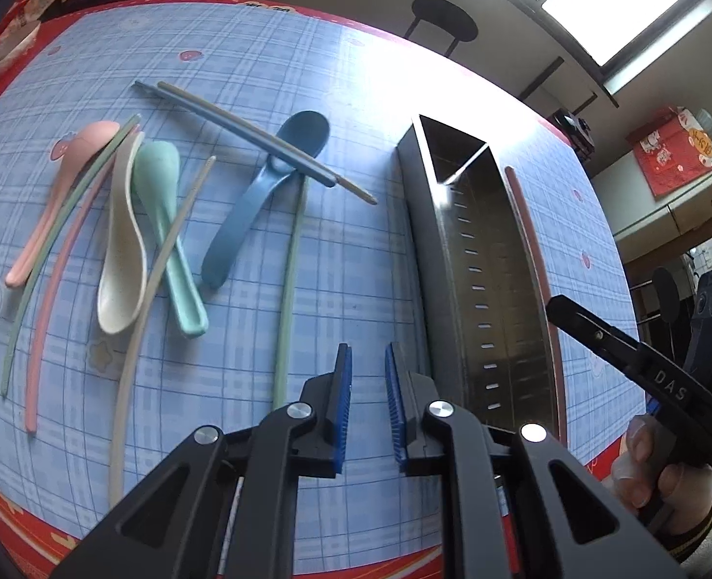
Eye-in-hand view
estimated 3D distance, the point at column 157, row 95 to the point at column 356, row 535 (cm): 36
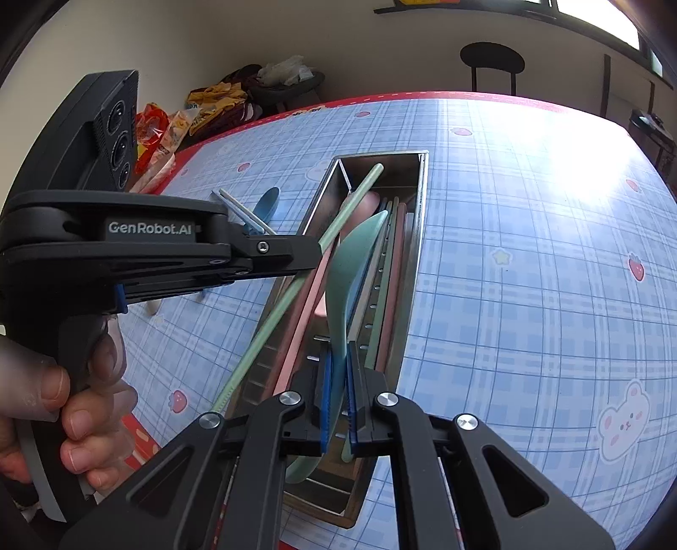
estimated 3D distance, the point at column 474, row 271 to the point at column 390, row 60 (cm): 115
